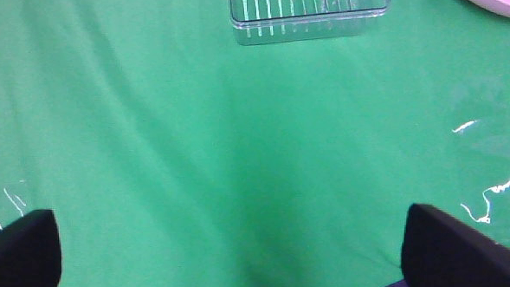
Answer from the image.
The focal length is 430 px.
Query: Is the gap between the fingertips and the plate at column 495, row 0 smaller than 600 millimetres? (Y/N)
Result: Y.
